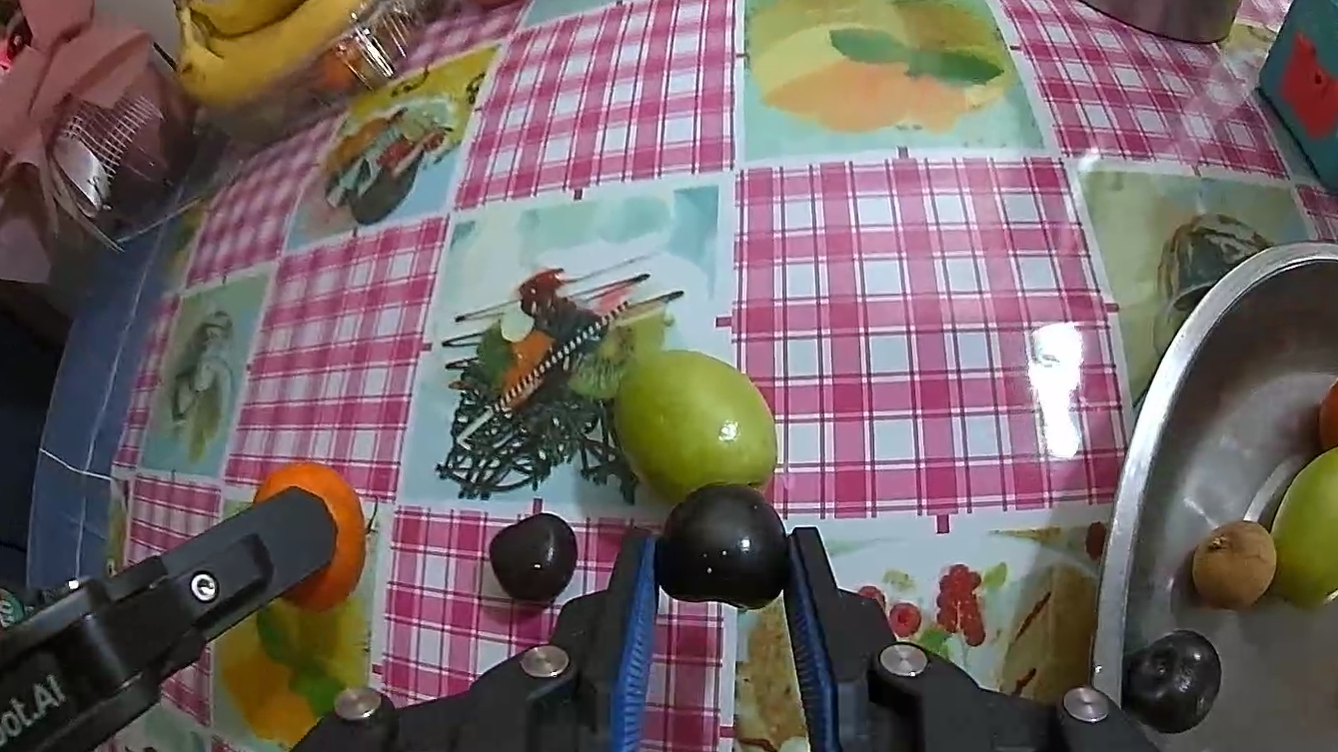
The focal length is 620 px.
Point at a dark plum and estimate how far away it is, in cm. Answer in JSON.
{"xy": [724, 547], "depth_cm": 11.0}
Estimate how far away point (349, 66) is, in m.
0.285
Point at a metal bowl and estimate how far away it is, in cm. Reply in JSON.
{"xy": [1207, 343], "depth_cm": 12.9}
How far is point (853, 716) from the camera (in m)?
0.071
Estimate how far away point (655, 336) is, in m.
0.200
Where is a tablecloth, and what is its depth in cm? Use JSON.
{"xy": [917, 263], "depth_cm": 18.9}
